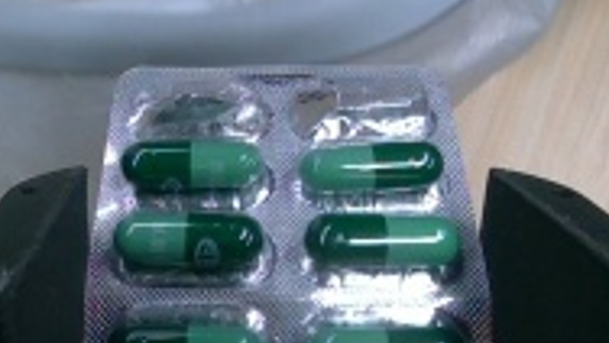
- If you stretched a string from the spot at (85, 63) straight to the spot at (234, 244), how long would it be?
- ~88 mm
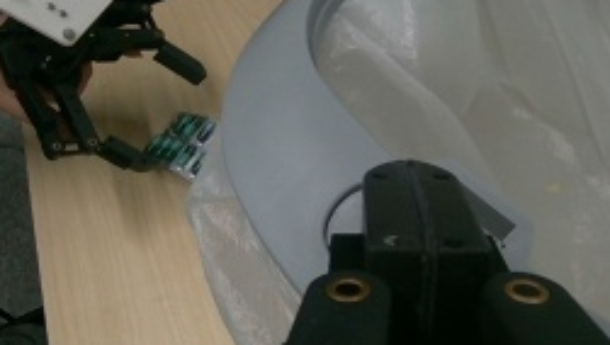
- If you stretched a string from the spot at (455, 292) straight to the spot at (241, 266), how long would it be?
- ~74 mm
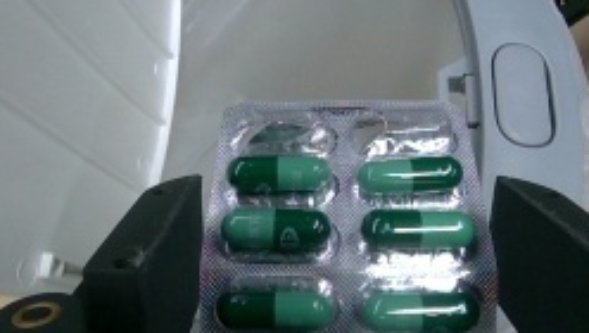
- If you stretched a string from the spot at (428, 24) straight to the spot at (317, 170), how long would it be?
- ~162 mm
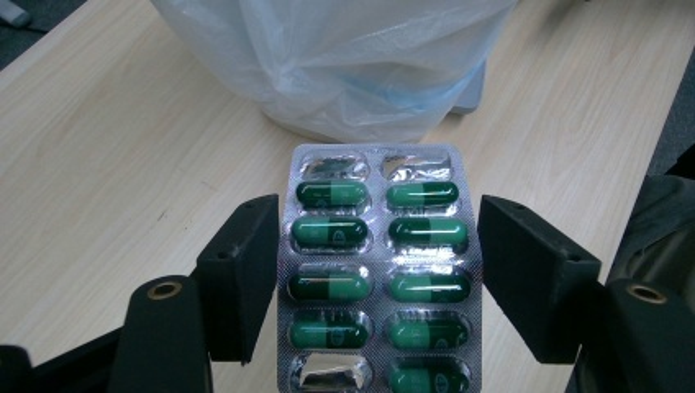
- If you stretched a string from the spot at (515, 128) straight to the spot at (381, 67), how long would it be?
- ~189 mm
